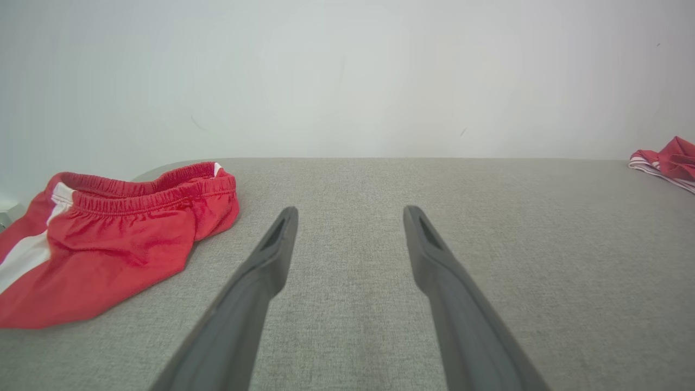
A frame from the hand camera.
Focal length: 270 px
Estimate the real-world distance between the point at (244,180) and the point at (120,348).
=> The Euclidean distance from the point at (244,180) to the point at (120,348) measures 9.3 inches.
Who is nearer to the camera, the point at (58,158) or the point at (144,55)?
=> From the camera's viewpoint, the closer of the point at (58,158) and the point at (144,55) is the point at (144,55).
What's the camera depth reading for the point at (213,376)?
=> As far as I can tell, the point at (213,376) is 2.1 inches from the camera.
Ranking the point at (70,243) and the point at (244,180) by distance from the camera, which comes out farther?
=> Of the point at (70,243) and the point at (244,180), the camera is farther from the point at (244,180).
please estimate depth for the point at (562,345)
=> The range from the camera to the point at (562,345) is 6.8 inches.
